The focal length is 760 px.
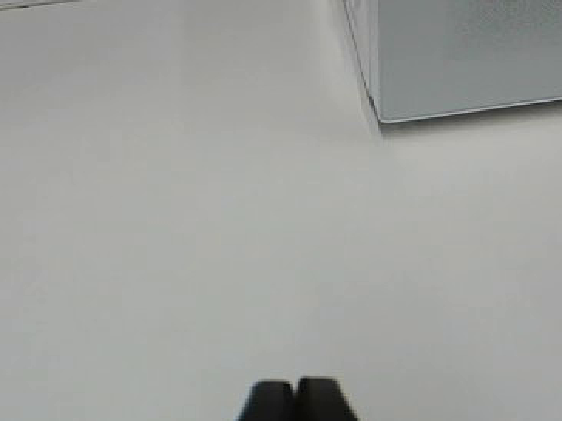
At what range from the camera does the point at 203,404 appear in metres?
0.409

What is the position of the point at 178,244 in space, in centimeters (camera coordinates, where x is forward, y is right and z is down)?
(49.4, -6.7, 2.2)

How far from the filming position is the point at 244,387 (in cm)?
41.3

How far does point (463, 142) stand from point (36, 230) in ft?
0.981

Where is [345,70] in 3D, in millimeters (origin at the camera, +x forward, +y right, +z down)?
(605, 51, -111)

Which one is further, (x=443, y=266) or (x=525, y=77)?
(x=525, y=77)

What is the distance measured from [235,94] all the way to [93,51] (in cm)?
14.9

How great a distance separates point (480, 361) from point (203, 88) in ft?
1.044

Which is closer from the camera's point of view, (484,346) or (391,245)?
(484,346)

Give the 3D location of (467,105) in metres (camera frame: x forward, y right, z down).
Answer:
(0.531, 0.129, -0.073)

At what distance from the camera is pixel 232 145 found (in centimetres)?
55.7

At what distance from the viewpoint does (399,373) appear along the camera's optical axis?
0.409 metres

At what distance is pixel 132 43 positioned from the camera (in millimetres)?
665

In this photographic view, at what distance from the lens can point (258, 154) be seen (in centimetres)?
54.7

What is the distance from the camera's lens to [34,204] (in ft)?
1.762

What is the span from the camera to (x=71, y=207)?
1.739ft

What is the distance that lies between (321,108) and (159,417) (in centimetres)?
27.0

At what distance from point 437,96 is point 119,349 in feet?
0.882

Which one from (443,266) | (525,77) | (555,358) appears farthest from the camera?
(525,77)

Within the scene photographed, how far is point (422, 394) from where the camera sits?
399 millimetres

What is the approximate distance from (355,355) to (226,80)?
0.918 feet

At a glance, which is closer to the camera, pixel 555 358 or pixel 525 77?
pixel 555 358

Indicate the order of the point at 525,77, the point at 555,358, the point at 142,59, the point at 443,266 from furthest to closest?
the point at 142,59, the point at 525,77, the point at 443,266, the point at 555,358
